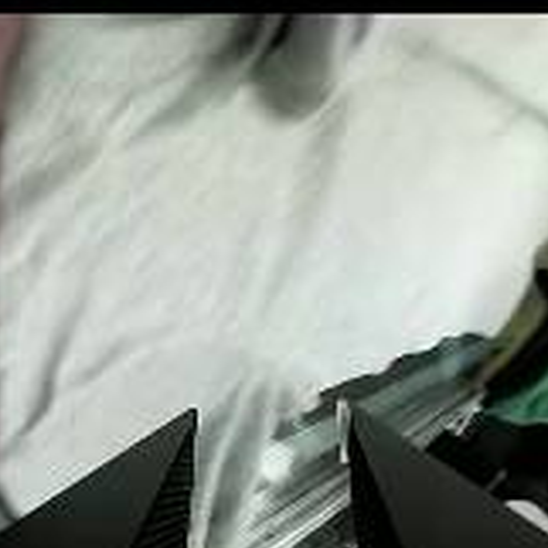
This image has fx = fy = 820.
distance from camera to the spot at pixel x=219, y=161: 28.4 cm
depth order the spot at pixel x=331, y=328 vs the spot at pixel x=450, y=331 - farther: The spot at pixel x=450, y=331
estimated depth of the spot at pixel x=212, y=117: 26.6 cm
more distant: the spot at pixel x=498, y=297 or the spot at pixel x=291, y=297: The spot at pixel x=498, y=297
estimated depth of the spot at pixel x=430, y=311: 62.5 cm
